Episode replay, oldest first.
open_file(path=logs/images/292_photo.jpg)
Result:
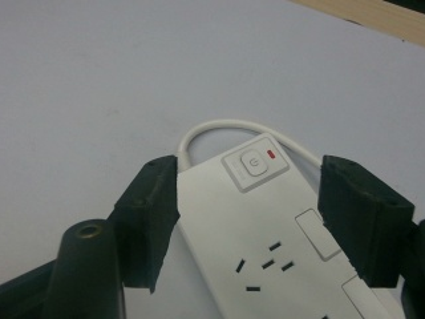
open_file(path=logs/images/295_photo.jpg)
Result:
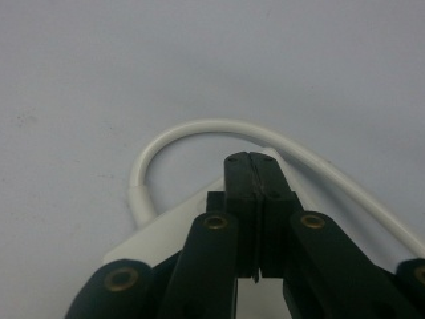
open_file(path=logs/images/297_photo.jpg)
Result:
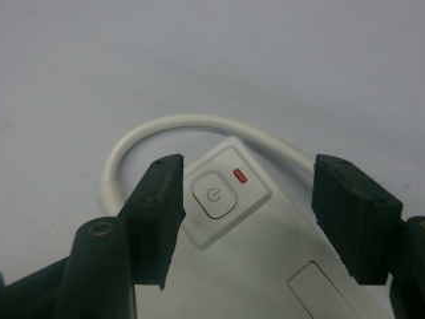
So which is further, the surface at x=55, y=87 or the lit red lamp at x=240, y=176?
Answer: The surface at x=55, y=87
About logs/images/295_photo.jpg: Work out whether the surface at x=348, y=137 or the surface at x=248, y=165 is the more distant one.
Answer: The surface at x=348, y=137
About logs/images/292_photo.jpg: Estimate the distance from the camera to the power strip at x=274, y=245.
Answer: 6.5 inches
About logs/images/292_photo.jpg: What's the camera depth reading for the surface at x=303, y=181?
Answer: 7.3 inches
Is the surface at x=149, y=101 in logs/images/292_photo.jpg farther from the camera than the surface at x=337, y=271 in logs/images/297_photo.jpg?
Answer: Yes
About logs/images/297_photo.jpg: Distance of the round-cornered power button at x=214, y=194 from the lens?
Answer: 4.6 inches
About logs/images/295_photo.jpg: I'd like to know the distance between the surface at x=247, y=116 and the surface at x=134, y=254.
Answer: 3.7 inches
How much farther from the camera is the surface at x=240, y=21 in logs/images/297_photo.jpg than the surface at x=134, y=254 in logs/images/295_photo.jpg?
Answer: 3.4 inches
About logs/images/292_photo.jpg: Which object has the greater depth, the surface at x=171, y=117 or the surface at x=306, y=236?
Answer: The surface at x=171, y=117
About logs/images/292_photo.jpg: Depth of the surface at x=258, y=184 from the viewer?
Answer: 7.2 inches
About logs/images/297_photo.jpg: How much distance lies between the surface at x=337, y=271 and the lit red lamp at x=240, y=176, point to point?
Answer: 2.0 inches
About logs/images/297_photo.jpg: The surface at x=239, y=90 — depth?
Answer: 6.4 inches
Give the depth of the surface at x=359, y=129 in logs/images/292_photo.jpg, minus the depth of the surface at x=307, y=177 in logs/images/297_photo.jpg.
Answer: 3.5 inches
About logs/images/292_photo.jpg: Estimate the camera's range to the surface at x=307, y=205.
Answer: 7.0 inches
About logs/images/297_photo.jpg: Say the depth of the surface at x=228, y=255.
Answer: 4.4 inches
